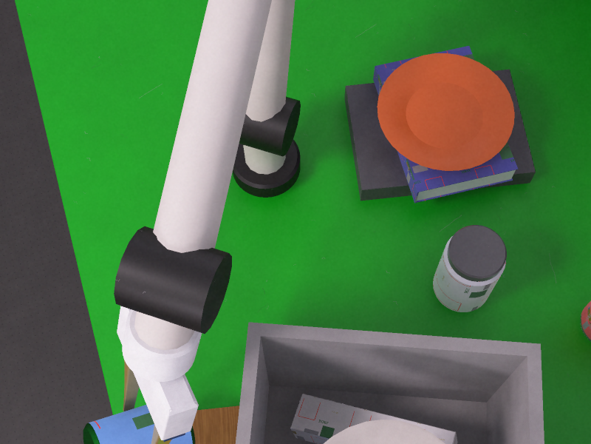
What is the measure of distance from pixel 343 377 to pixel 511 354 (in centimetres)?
21.9

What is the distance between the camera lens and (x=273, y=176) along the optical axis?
3.819ft

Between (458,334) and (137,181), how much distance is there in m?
0.487

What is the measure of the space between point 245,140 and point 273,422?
351 millimetres

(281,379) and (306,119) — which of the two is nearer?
(281,379)

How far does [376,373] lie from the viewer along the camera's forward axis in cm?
98.0

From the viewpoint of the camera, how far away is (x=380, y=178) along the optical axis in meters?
1.161

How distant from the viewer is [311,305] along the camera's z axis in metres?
1.125

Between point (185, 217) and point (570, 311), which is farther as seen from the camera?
point (570, 311)

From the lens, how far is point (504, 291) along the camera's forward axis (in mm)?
1129

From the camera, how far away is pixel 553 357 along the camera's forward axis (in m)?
1.093

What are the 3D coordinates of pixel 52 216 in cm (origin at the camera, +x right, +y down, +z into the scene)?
(-63.1, -1.4, 222.5)

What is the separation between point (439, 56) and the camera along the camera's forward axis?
1.182 m

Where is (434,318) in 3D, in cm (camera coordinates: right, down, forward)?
(18.2, 12.6, 111.6)

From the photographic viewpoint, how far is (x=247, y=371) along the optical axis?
86.5 centimetres

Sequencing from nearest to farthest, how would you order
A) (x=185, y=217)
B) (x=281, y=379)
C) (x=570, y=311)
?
(x=185, y=217), (x=281, y=379), (x=570, y=311)

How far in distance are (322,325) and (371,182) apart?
0.671ft
